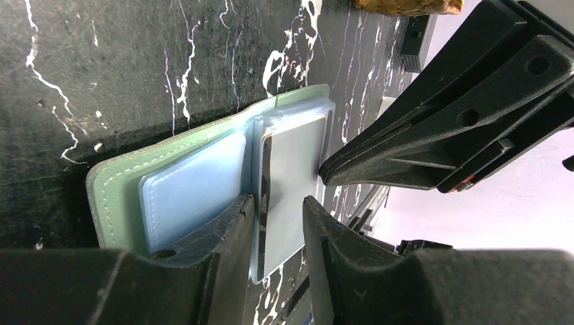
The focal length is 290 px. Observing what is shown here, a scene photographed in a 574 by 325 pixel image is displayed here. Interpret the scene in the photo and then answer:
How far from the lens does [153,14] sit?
0.280 ft

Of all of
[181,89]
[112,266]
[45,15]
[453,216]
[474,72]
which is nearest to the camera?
[112,266]

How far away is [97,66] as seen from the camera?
0.08m

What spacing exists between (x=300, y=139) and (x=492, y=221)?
659mm

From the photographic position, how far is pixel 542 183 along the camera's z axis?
55.5 centimetres

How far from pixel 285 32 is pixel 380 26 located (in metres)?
0.19

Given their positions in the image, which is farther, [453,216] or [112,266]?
[453,216]

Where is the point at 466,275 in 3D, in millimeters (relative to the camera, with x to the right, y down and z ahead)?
(20, 12, 32)

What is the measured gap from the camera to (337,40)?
0.21m

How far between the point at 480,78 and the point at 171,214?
0.17m

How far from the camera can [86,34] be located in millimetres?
72

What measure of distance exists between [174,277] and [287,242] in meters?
0.14

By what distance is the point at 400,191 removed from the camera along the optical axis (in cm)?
71.3

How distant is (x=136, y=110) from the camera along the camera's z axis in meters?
0.09

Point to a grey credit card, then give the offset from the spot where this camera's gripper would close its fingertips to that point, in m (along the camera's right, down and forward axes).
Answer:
[291, 159], offset (0.007, -0.021, 0.002)

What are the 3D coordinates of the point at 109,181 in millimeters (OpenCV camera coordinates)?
(-46, 4, 77)

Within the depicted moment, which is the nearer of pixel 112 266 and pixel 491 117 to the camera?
pixel 112 266

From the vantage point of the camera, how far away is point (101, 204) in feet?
0.25
